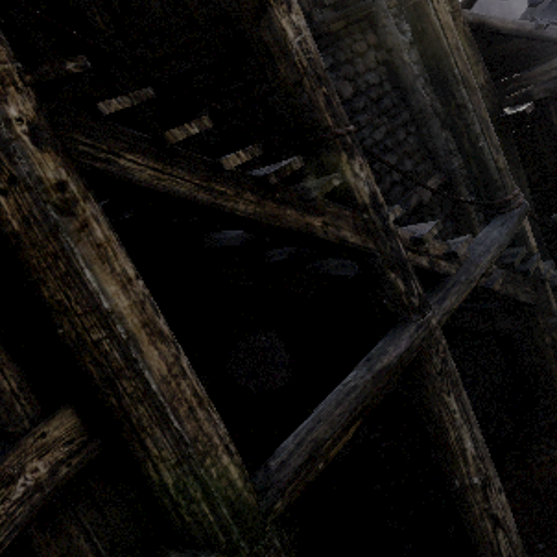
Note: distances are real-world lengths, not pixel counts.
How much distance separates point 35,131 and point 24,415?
1.35m

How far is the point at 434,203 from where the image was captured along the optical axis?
30.6 feet

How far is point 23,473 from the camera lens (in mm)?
2801

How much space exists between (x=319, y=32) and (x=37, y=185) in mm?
5977

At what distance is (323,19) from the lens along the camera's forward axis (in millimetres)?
7811

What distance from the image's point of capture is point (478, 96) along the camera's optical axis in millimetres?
6031

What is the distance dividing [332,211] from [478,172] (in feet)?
8.67

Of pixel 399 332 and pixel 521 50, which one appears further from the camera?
pixel 521 50

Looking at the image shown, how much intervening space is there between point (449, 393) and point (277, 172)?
249cm

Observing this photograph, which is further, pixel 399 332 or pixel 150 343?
pixel 399 332

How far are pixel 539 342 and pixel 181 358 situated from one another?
499 cm

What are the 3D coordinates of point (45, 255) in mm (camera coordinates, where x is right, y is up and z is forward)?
(-1105, 116, 2839)

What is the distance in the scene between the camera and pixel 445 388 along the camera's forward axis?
4.98 metres

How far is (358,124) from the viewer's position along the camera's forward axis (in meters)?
8.30

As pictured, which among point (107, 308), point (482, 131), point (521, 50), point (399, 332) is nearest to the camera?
point (107, 308)

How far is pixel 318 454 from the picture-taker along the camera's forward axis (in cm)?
386

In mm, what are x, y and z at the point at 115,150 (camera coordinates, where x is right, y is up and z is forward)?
(-889, 707, 3230)

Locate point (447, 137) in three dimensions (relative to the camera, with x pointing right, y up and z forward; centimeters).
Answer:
(287, 241, 983)

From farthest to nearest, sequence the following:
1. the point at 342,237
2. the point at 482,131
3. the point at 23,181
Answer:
the point at 482,131 > the point at 342,237 > the point at 23,181

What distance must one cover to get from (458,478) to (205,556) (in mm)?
2902

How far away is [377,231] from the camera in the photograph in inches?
181

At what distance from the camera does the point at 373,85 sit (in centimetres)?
868
